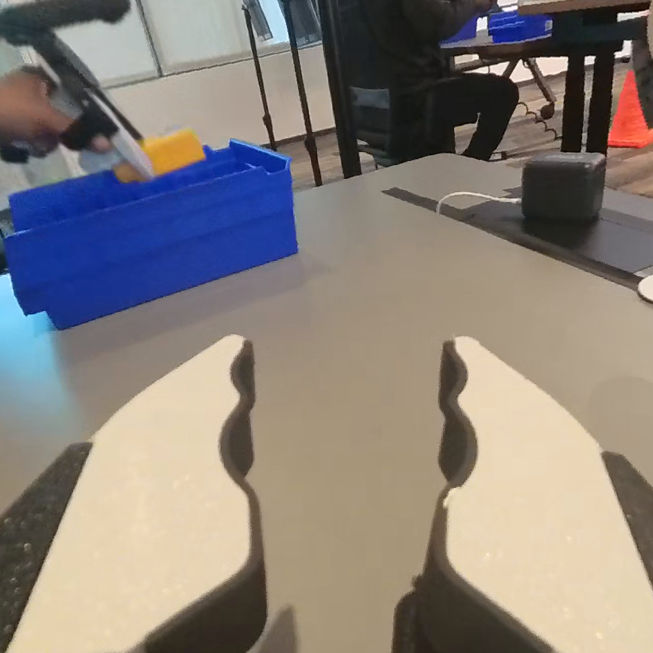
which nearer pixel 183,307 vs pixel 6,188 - Pixel 183,307
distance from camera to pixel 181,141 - 0.624 metres
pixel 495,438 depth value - 0.092 metres
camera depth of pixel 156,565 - 0.070 metres
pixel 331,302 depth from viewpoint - 0.518 metres
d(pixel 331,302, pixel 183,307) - 0.155 metres
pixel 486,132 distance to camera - 2.643 metres
